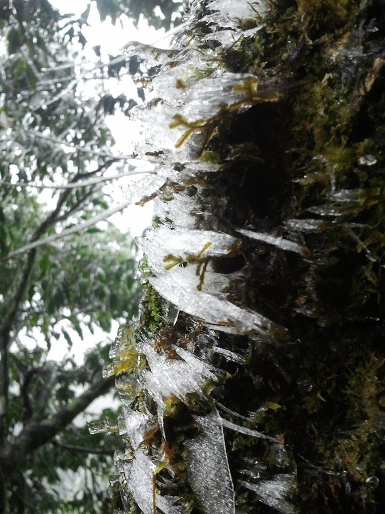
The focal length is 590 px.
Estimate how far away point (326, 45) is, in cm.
27.4
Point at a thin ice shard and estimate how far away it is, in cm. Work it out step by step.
Location: (210, 306)
Opposite edges: (150, 278), (283, 330)
Span in pixels = √((283 − 150)² + (330 − 278)²) = 143 px
Physical span ≈ 6.5 cm
Distance from the camera = focal length × physical span ÷ span in pixels = 590 × 6.5 ÷ 143 = 26.8 cm
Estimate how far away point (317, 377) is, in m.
0.275
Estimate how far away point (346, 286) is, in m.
0.271
